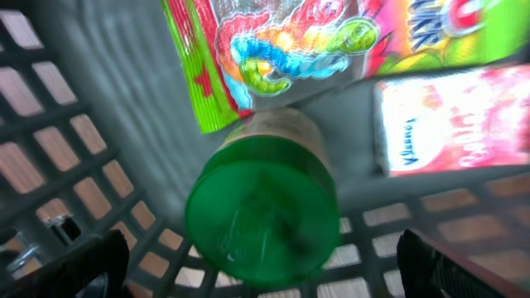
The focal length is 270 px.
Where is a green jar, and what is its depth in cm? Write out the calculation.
Location: (262, 209)
Endpoints: (186, 215), (334, 186)
Apparent size = sqrt((334 - 186)**2 + (215 - 186)**2) = 151 px
Physical size ~ 6.2 cm
Depth = focal length * physical size / apparent size = 270 * 6.2 / 151 = 11.1 cm
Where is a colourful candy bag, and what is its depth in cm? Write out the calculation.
Location: (453, 125)
Endpoints: (451, 75), (459, 169)
Apparent size = sqrt((459 - 451)**2 + (169 - 75)**2) = 94 px
Physical size ~ 5.1 cm
Depth = focal length * physical size / apparent size = 270 * 5.1 / 94 = 14.6 cm
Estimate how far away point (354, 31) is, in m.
0.121
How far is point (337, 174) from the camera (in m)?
0.183
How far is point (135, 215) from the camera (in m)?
0.189
